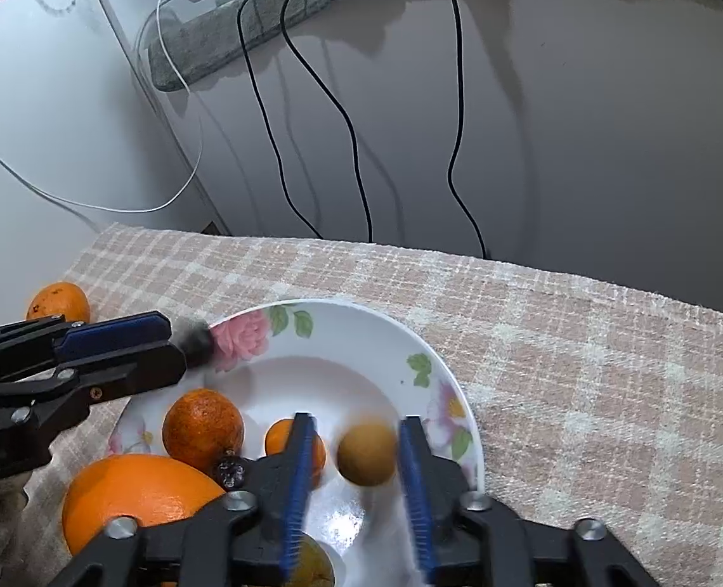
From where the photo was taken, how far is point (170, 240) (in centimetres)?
34.9

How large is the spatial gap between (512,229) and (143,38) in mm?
567

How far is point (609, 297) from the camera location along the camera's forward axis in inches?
7.24

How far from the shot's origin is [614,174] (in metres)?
0.29

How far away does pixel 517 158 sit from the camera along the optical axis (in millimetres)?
340

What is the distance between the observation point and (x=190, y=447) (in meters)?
0.14

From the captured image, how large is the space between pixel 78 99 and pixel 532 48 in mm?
527

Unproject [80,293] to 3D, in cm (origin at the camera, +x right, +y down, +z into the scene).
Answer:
(-25.5, -0.6, 28.9)

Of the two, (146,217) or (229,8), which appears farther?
(146,217)

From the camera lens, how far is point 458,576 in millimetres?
60

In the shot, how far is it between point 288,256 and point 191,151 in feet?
1.25

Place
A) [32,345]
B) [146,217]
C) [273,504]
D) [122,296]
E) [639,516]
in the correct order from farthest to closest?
1. [146,217]
2. [122,296]
3. [32,345]
4. [639,516]
5. [273,504]

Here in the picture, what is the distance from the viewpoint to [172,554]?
0.06 metres

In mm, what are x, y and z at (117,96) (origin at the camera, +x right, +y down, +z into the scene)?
(-339, -288, 422)

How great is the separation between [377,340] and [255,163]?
1.364 ft

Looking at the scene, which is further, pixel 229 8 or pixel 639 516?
pixel 229 8

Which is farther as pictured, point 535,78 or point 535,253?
point 535,253

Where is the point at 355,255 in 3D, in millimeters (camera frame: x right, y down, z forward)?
(-4, -26, 262)

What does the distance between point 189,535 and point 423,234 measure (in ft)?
1.44

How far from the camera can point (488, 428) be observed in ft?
0.51

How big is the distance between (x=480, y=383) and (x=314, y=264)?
0.457 feet

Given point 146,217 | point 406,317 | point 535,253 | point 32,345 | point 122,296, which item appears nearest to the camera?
point 32,345

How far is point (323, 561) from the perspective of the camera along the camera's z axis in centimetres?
11.3
